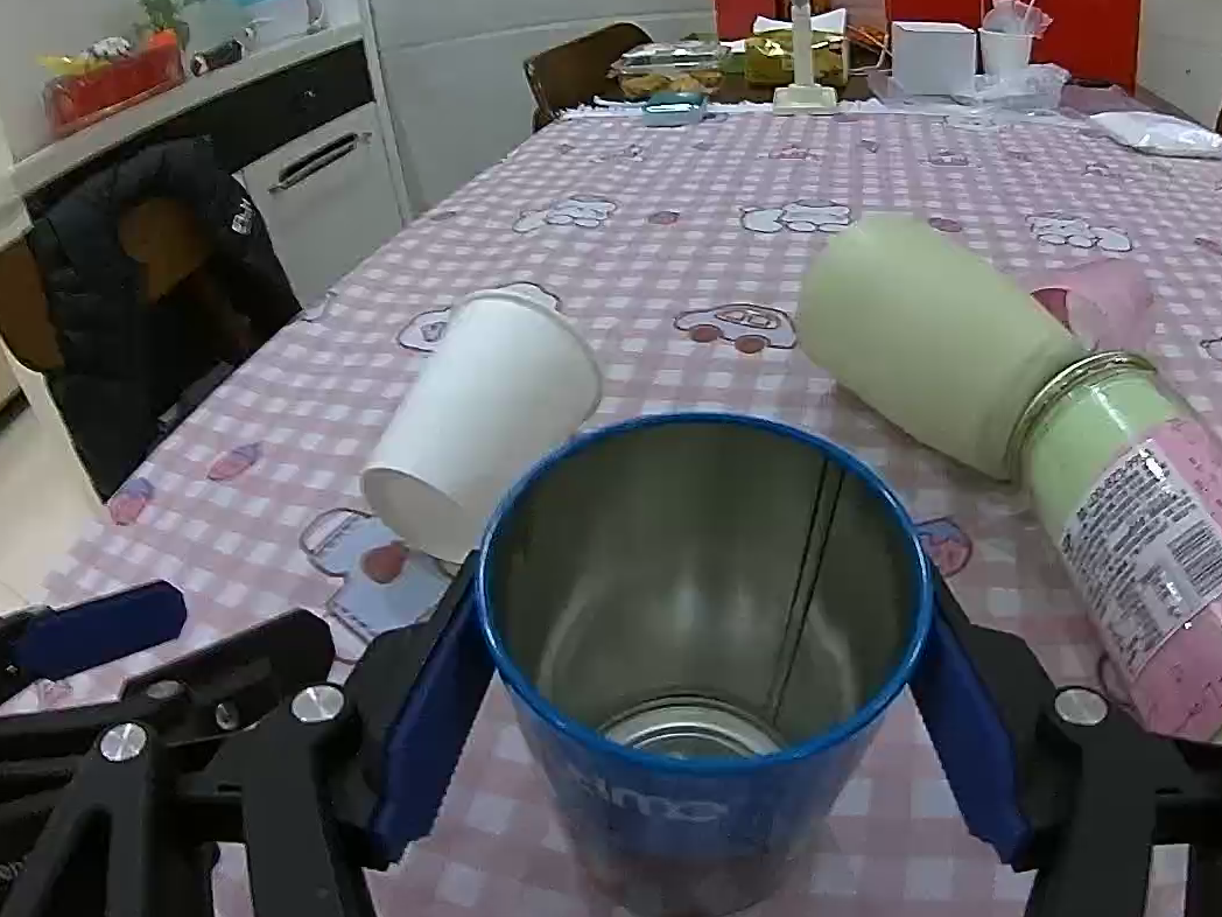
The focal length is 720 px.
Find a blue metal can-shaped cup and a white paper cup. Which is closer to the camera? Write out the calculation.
Blue metal can-shaped cup: pixel (708, 597), depth ~ 15.2 cm
White paper cup: pixel (507, 386), depth ~ 25.1 cm
Comparison: 15.2 < 25.1
Closer: blue metal can-shaped cup
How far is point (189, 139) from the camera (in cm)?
84.3
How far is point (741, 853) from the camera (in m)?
0.105
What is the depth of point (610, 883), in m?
0.137
